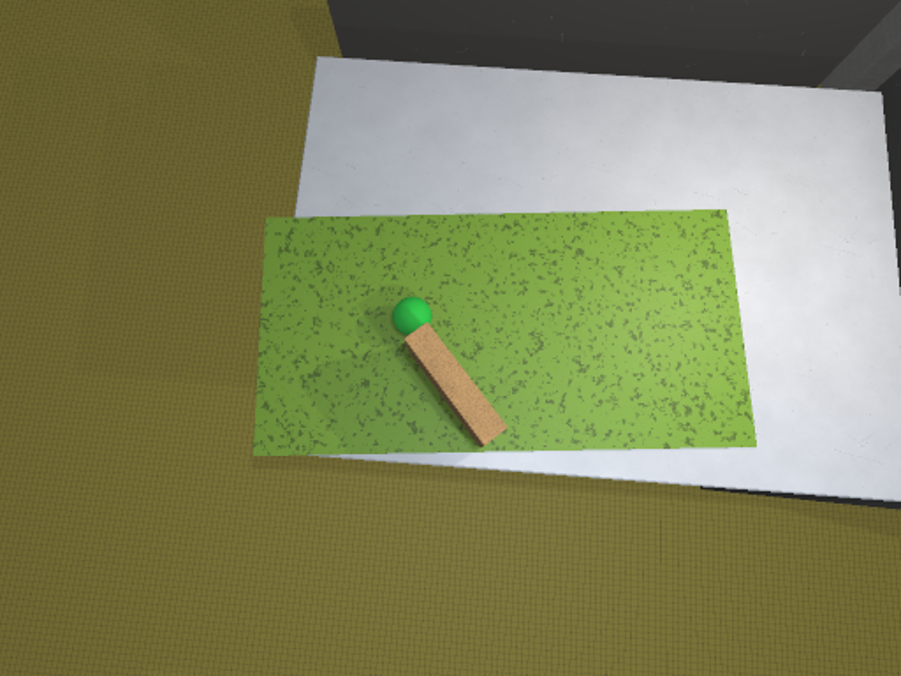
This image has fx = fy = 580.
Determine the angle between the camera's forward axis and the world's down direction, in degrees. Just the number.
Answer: 12
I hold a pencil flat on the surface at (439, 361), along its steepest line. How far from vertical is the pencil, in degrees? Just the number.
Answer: 89
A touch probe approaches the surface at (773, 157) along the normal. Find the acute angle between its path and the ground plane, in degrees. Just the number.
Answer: 90
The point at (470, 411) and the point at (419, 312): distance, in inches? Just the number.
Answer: 5.6
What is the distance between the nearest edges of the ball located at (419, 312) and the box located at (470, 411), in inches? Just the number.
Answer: 0.3
